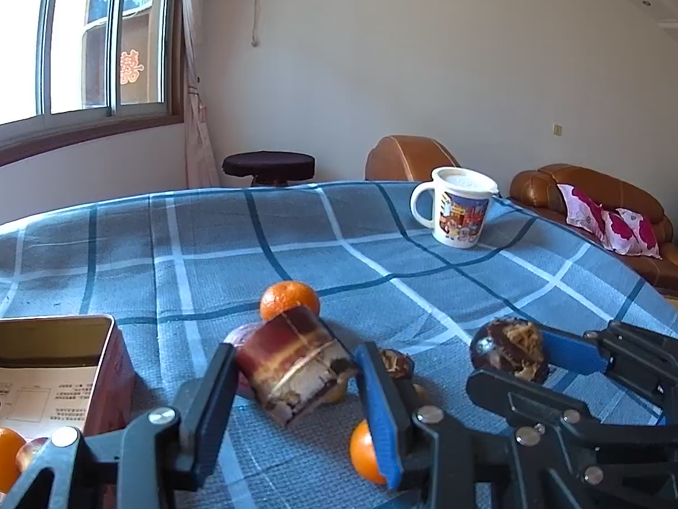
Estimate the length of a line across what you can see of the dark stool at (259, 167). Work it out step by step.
Physical size ~ 58.7 cm
Edges: (222, 166), (314, 170)
Apparent size = sqrt((314 - 222)**2 + (170 - 166)**2) = 92 px
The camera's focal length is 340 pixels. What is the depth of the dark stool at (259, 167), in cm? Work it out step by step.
Depth = focal length * physical size / apparent size = 340 * 58.7 / 92 = 216.9 cm
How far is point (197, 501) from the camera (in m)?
0.136
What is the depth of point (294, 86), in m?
2.239
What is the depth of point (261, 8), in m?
1.988
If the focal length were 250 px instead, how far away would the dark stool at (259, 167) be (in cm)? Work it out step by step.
Depth = focal length * physical size / apparent size = 250 * 58.7 / 92 = 159.5 cm
